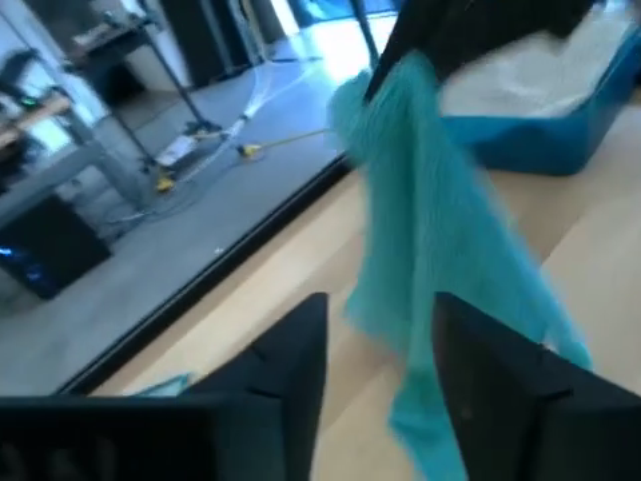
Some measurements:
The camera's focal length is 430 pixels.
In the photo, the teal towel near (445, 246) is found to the right of the gripper.
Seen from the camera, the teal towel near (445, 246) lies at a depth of 16.5 cm.
